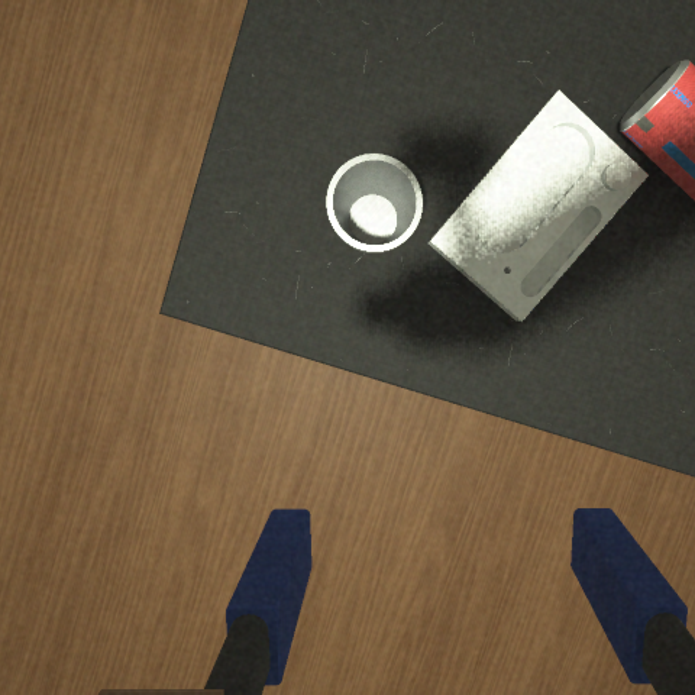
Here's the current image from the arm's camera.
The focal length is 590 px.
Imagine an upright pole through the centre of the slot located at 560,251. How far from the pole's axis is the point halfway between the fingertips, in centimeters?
16.7 centimeters
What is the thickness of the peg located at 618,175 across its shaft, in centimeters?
2.2 centimeters
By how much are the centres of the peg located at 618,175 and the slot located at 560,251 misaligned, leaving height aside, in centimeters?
7.3 centimeters
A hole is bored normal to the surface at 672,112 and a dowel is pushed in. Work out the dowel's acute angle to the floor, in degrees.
63°
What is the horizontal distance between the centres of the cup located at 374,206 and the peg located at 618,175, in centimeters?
19.8 centimeters
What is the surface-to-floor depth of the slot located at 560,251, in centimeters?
0.9 centimeters
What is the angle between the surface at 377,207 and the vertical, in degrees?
90°
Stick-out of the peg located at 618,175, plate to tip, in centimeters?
0.7 centimeters
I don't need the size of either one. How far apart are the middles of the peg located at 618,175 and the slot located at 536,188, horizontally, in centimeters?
6.5 centimeters
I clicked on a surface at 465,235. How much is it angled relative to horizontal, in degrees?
0°
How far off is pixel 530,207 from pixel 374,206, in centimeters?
13.0 centimeters
